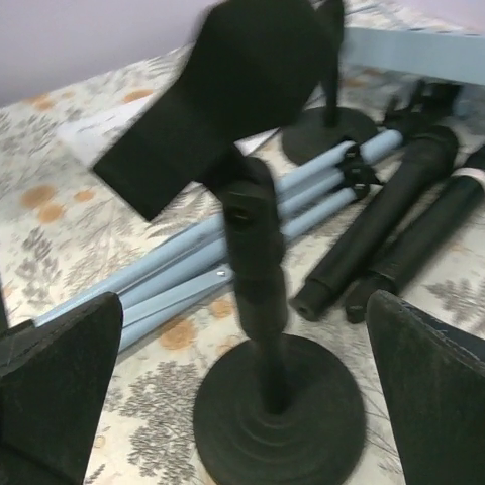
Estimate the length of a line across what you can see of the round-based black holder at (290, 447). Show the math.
Physical size: about 10.5 cm
Opposite edges: (194, 409), (364, 409)
Size in the image = 364 - 194 = 170 px
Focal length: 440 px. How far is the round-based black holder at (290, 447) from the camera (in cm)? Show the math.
Distance = focal length * physical size / size in the image = 440 * 10.5 / 170 = 27.2 cm
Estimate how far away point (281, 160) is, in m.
0.471
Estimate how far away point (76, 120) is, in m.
0.583
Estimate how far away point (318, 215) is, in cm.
38.0
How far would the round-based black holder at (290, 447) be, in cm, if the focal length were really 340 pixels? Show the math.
Distance = focal length * physical size / size in the image = 340 * 10.5 / 170 = 21.0 cm
